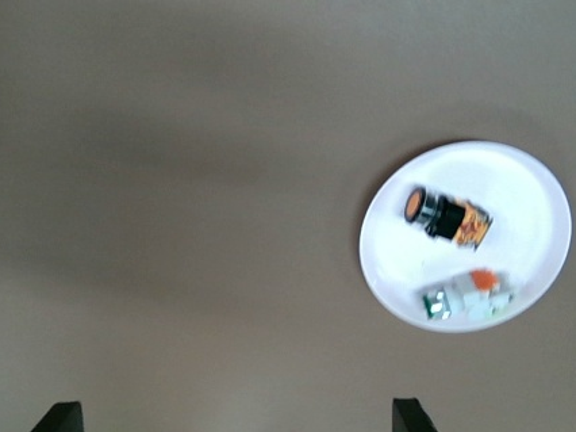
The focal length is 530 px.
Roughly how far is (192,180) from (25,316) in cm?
24.4

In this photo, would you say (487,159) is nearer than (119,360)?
Yes

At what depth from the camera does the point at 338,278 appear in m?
0.509

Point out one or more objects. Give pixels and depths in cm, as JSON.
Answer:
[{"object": "white plate", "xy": [519, 197], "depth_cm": 46.6}, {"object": "orange switch", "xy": [446, 217], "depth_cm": 45.5}]

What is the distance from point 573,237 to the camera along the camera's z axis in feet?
1.588

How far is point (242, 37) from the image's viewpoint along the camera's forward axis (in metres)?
0.431

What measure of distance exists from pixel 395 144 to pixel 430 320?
17.4 centimetres

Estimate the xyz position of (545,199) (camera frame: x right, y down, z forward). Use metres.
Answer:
(0.225, -0.014, 0.463)

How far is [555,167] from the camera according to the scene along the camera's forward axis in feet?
1.511

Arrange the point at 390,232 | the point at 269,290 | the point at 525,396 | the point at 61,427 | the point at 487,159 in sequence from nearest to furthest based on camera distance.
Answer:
the point at 61,427, the point at 487,159, the point at 390,232, the point at 269,290, the point at 525,396

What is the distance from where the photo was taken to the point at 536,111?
44.4 cm

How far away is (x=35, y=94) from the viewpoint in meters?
0.455

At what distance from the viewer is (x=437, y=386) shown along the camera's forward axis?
1.810 ft

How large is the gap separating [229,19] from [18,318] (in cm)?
37.8

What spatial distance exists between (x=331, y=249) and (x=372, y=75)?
0.163m

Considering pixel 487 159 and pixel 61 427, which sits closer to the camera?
pixel 61 427

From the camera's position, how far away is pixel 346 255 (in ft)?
1.641

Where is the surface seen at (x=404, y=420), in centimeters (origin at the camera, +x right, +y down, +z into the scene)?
(3.0, 5.2, 13.4)
